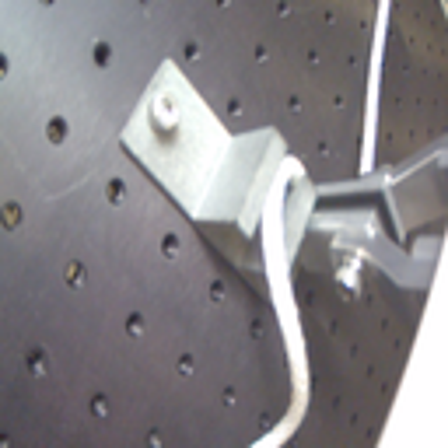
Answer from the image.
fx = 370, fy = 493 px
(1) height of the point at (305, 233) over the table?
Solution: 27 mm
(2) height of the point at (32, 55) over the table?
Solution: 0 mm
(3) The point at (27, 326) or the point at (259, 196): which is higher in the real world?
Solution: the point at (259, 196)
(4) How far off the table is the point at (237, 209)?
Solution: 26 mm
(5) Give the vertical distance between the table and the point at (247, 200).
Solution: 28 mm
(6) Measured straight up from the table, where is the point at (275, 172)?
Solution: 28 mm
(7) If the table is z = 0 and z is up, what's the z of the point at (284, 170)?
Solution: 28 mm
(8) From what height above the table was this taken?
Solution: 115 mm
